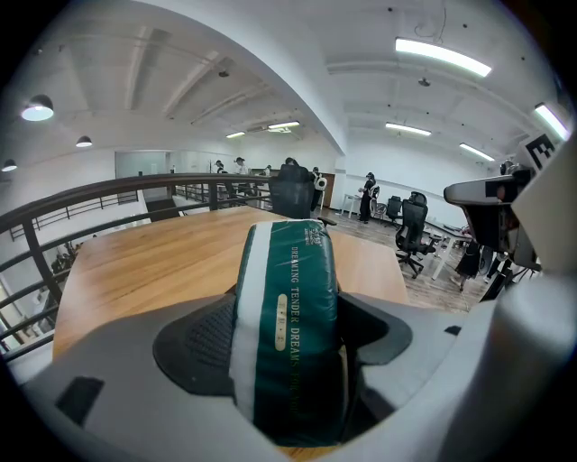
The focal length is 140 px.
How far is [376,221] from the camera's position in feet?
13.844

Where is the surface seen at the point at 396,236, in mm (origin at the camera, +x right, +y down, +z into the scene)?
(1644, 127, 1731)

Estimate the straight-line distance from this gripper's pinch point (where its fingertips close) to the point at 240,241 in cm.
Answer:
40.7

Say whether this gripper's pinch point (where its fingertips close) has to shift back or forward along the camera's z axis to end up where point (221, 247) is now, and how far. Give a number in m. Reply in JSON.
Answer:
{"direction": "forward", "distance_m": 0.309}

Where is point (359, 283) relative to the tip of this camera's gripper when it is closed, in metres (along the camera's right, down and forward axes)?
(0.187, 0.097, 0.218)

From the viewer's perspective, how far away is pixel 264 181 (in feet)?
4.556

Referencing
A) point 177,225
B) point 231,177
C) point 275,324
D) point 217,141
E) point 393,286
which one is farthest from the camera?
point 217,141

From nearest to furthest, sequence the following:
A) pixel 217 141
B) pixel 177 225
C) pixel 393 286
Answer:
pixel 393 286, pixel 177 225, pixel 217 141

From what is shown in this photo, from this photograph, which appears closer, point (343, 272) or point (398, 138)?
point (343, 272)

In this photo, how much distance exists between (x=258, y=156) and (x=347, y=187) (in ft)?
12.909

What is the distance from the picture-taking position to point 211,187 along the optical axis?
92.7 centimetres

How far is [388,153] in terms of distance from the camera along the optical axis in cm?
361.0

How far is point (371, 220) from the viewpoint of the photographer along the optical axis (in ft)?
13.899

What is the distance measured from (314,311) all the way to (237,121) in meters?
6.659

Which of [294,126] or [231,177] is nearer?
[231,177]

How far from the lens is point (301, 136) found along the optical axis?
481.0cm

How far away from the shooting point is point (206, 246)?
0.410m

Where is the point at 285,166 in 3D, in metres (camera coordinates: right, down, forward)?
(-0.019, -0.624, 1.297)

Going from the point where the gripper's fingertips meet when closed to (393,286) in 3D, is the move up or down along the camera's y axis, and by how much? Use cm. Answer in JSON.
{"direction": "down", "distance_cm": 11.5}

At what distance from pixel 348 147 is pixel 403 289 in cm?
523.8

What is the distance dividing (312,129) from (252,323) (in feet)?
19.685

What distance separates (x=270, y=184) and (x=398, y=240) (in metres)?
1.930

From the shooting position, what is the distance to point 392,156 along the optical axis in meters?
3.568

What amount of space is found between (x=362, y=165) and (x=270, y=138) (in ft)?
12.766

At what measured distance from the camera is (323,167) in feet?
15.908

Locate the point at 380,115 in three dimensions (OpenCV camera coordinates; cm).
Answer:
(264.3, -320.9, 270.4)
